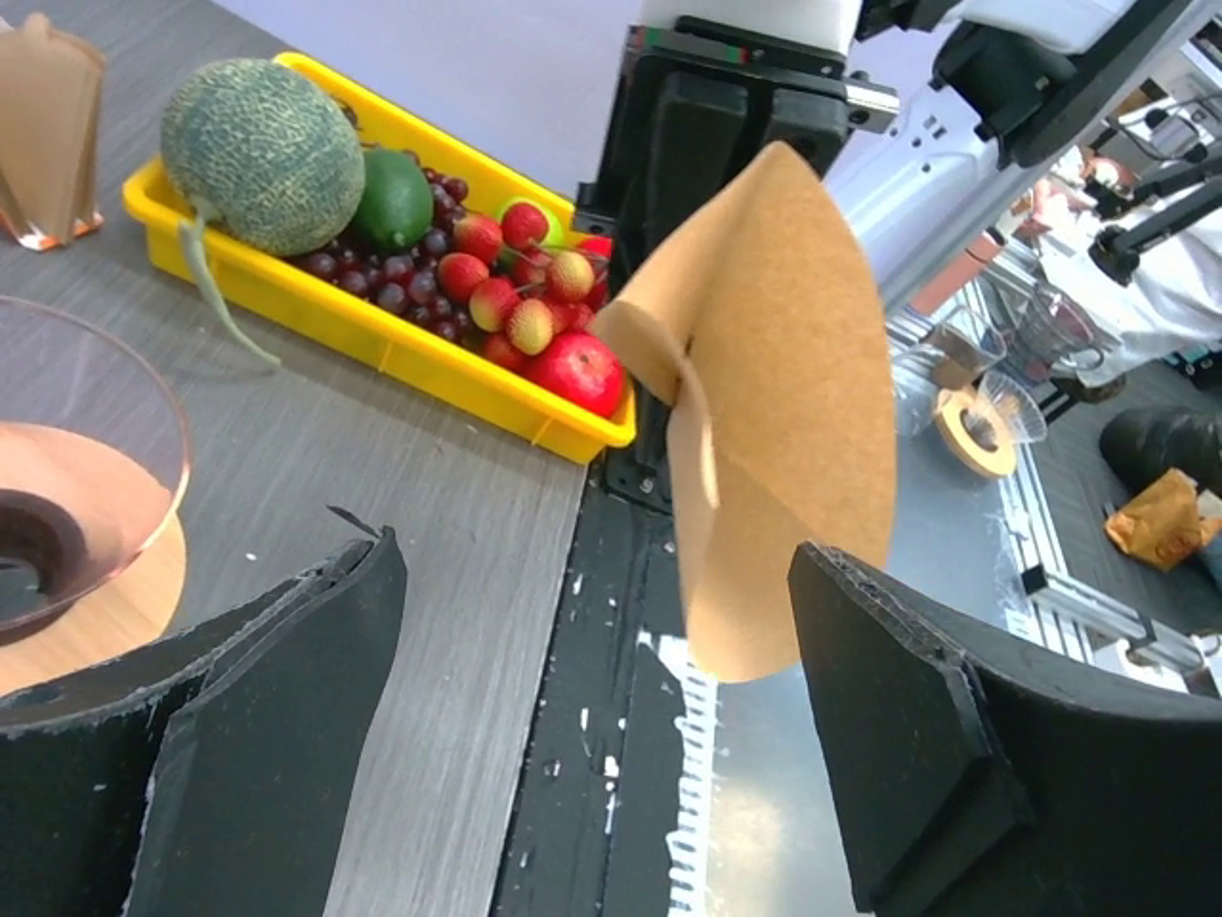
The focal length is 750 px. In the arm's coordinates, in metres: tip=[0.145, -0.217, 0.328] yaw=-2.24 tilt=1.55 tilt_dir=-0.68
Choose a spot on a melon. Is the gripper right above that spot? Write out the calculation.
Melon: at (260, 151)
Where the gripper would land: (328, 853)
Gap right in the picture: about -0.136 m
Gap up in the picture: about 0.336 m
Picture right, in the arm's axes = (cos(yaw), sin(yaw)) = (cos(-2.24), sin(-2.24)) = (-0.620, -0.784)
Picture up, in the arm's axes = (-sin(yaw), cos(yaw)) = (0.784, -0.620)
Move = gap right * picture right + gap up * picture up = -0.136 * (-0.620, -0.784) + 0.336 * (0.784, -0.620) = (0.348, -0.102) m
Goal = tip + move = (0.145, -0.217) + (0.348, -0.102) = (0.493, -0.319) m
Distance to move = sqrt(0.348^2 + (-0.102)^2) = 0.363 m
Lined up (within 0.02 m)? 0.363 >= 0.02, so no
